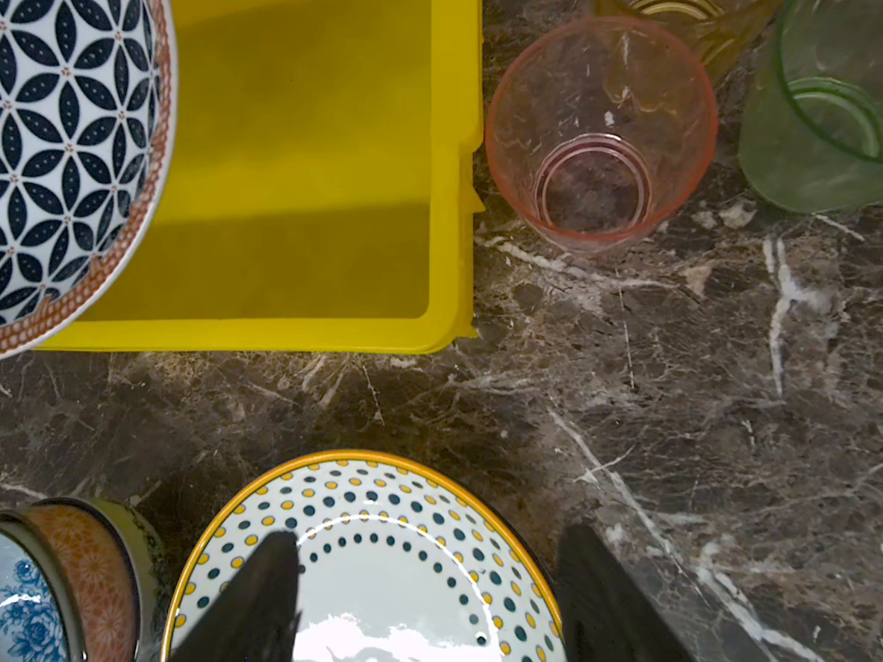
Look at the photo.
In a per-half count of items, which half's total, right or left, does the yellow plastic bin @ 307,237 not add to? right
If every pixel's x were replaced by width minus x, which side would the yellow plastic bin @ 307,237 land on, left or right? right
